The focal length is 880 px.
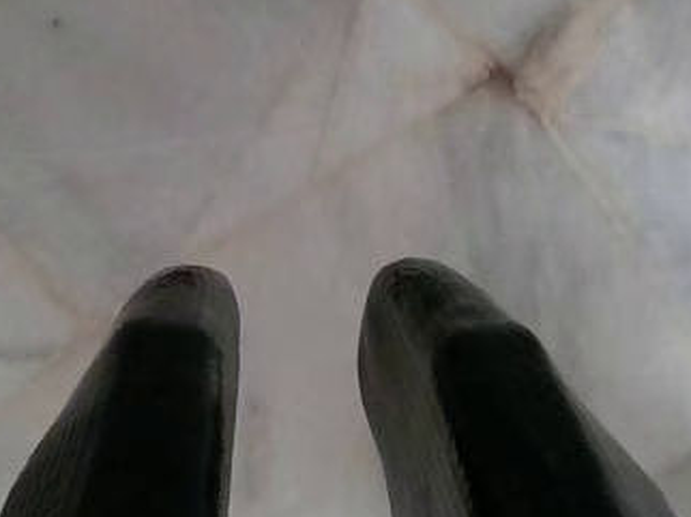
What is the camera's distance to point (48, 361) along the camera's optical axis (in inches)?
26.31

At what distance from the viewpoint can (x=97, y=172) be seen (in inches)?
26.81

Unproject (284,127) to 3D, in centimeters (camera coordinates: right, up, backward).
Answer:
(-4.9, 10.2, -68.3)

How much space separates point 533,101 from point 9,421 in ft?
1.553

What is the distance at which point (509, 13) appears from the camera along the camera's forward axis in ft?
2.260

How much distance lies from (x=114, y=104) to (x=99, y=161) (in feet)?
0.160

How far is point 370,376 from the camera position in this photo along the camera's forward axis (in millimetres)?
96

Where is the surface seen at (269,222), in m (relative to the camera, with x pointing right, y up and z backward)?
(-0.060, 0.028, -0.677)

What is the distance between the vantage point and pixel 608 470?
2.62 inches

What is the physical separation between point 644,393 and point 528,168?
183mm

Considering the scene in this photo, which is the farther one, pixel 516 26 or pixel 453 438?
pixel 516 26

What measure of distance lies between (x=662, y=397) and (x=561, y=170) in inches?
7.05

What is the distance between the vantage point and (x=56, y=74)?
68.9 cm

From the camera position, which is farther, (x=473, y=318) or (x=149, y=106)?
(x=149, y=106)

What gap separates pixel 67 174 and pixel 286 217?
7.07 inches

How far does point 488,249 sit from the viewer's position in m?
0.672

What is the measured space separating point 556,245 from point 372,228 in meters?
0.136

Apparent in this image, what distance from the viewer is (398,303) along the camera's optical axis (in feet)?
0.291

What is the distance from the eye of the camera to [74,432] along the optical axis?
68mm

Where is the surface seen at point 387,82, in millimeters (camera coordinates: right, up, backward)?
(31, 136, -685)

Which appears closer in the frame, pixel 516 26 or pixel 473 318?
pixel 473 318
